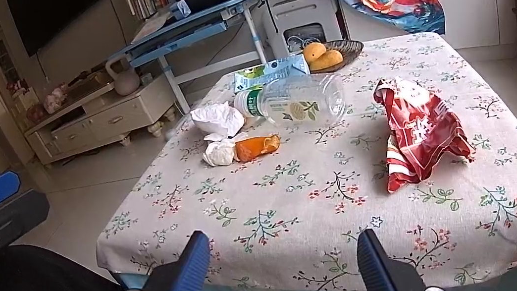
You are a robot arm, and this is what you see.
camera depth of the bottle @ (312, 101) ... 35.2 cm
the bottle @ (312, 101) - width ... 6.2 cm
